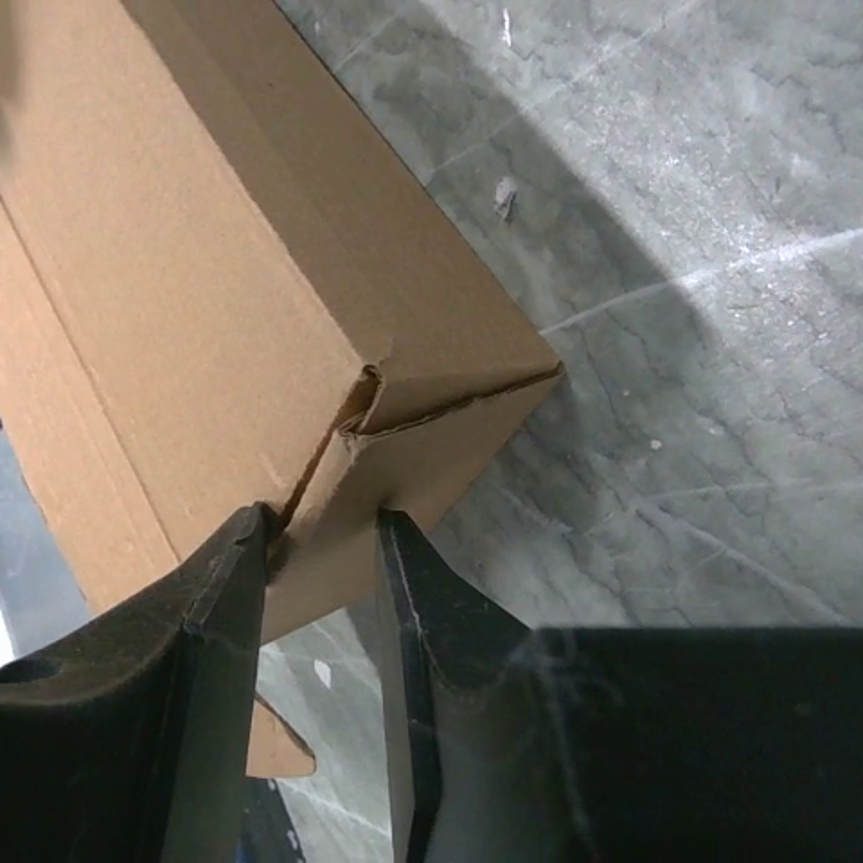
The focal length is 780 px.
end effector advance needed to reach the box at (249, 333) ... 19 millimetres
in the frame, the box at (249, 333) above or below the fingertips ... above
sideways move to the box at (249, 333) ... 13 millimetres left
